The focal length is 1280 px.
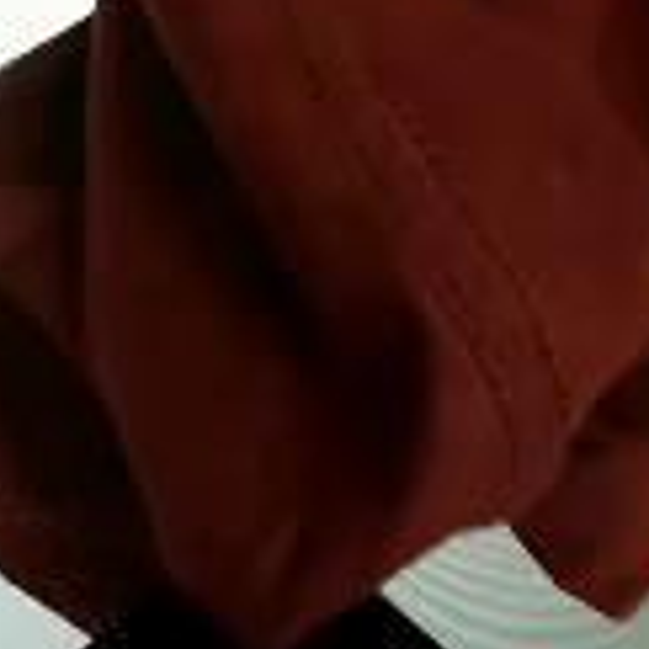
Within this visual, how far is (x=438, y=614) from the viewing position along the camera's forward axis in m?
0.260

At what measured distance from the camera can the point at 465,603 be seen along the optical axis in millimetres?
261

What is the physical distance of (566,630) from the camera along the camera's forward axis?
0.897 feet

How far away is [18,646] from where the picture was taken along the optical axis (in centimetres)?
23.3
